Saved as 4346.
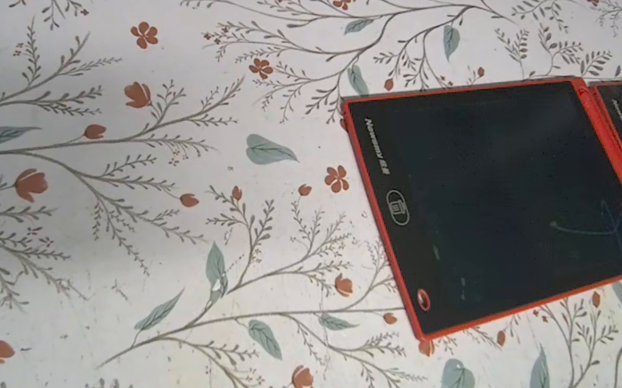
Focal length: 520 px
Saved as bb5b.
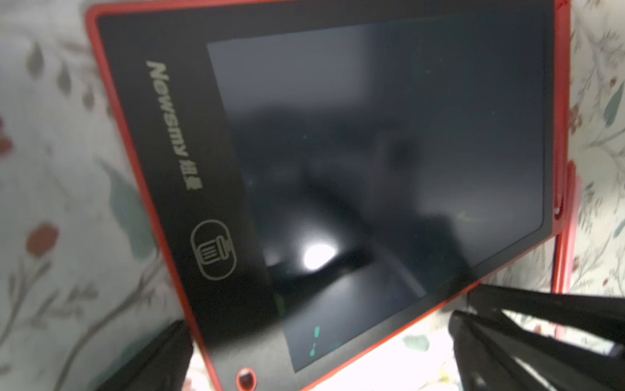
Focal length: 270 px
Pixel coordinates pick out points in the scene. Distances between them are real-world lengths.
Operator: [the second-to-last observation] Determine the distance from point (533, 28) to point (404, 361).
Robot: 28.2 cm
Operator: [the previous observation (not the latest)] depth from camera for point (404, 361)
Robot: 29.8 cm
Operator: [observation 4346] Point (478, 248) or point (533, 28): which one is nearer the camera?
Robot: Point (478, 248)
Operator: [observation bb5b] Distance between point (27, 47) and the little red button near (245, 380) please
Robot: 11.7 cm
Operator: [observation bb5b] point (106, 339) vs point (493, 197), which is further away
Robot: Point (493, 197)
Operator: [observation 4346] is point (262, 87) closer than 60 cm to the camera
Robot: Yep
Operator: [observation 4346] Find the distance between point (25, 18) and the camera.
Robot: 27.1 cm
